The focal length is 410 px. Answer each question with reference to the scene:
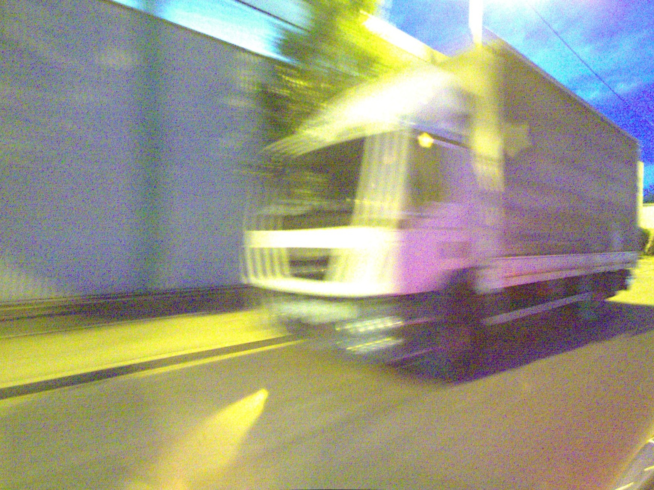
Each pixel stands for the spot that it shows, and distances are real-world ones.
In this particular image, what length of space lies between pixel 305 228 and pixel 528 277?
3.14m

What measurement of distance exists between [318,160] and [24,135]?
18.2ft

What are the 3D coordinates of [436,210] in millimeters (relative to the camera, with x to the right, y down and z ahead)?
(1159, -345, 4248)

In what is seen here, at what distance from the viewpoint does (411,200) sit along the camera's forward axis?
394 centimetres

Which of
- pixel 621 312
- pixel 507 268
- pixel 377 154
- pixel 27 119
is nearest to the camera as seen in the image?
pixel 507 268

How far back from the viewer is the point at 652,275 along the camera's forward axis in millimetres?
17142

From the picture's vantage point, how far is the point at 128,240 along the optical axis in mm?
8546

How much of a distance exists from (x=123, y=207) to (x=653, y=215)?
45.2m

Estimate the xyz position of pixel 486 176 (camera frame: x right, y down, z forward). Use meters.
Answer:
(1.91, -0.79, 4.80)

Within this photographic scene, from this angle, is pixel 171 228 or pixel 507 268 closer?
pixel 507 268

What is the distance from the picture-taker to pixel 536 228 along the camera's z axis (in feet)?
18.0

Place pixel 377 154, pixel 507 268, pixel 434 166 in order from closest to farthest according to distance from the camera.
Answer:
pixel 434 166
pixel 507 268
pixel 377 154

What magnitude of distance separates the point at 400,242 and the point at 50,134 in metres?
7.19

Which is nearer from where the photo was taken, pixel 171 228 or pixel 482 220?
pixel 482 220

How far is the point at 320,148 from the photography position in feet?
15.3

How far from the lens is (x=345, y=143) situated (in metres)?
4.48

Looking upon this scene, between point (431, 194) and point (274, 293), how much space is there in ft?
7.27

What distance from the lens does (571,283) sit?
7823 mm

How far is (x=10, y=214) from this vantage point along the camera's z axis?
7298mm

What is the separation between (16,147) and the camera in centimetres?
731

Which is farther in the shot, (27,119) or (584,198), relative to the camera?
(27,119)

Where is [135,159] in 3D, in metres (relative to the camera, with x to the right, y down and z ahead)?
(-4.01, -1.74, 8.59)

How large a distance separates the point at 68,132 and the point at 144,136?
136cm
